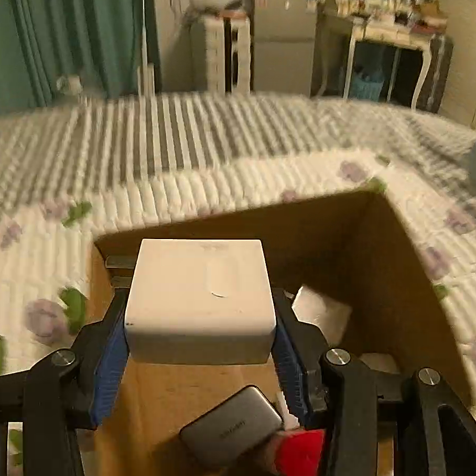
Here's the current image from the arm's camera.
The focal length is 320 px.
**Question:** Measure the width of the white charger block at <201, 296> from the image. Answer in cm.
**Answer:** That'd be about 4.7 cm.

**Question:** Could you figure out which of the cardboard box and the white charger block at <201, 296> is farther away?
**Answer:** The cardboard box is the more distant one.

